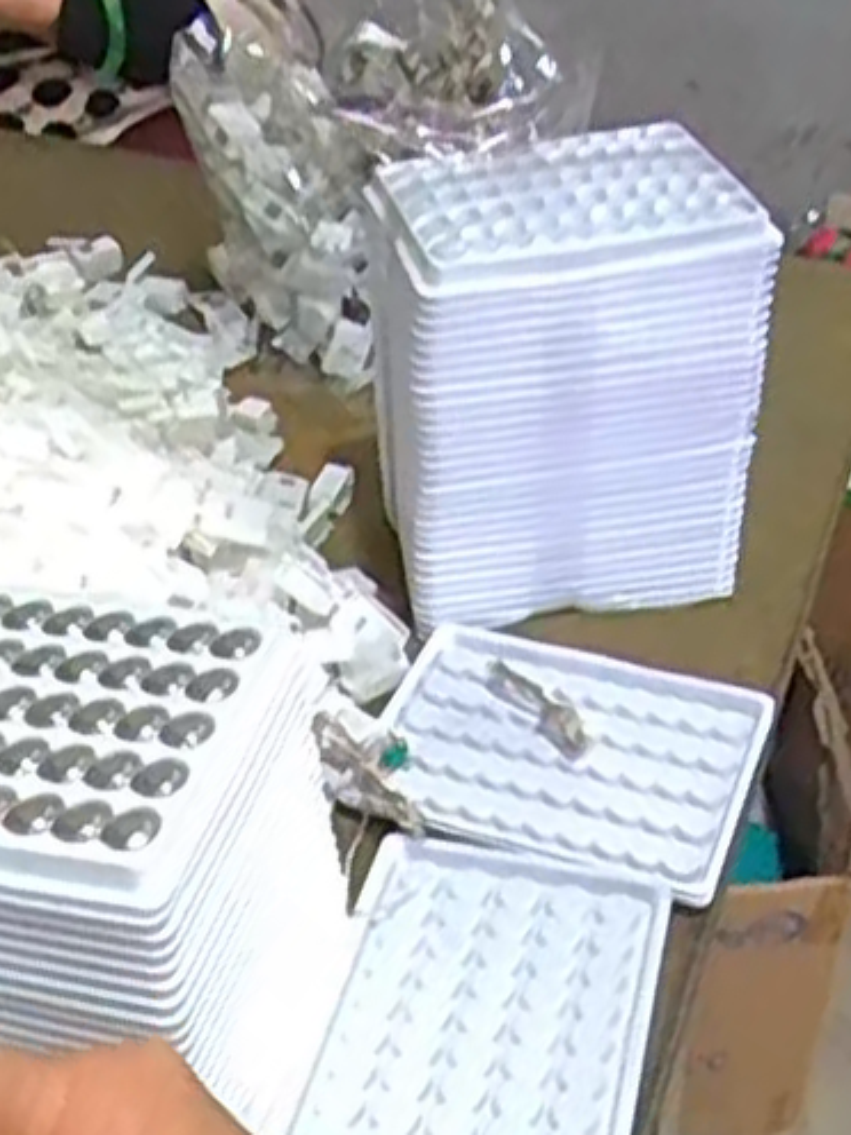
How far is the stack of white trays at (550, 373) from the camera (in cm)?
55.4
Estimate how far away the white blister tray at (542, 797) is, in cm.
50.1
